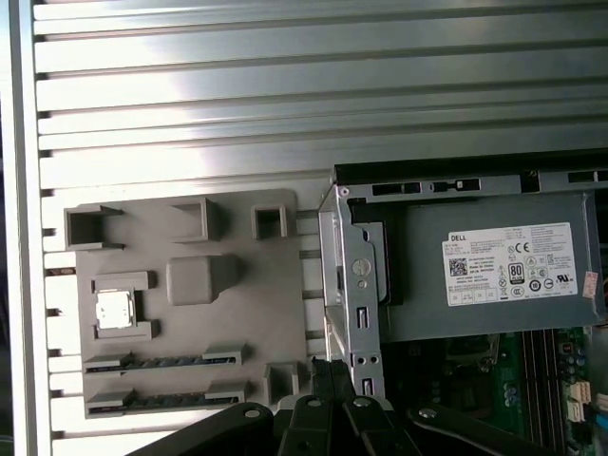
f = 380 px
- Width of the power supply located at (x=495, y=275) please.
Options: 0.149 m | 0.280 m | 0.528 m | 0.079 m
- 0.079 m
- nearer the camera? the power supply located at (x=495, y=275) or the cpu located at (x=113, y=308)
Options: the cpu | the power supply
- the power supply
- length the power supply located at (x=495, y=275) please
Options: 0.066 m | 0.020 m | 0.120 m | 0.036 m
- 0.120 m
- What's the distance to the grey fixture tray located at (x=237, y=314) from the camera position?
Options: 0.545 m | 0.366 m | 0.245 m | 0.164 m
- 0.366 m
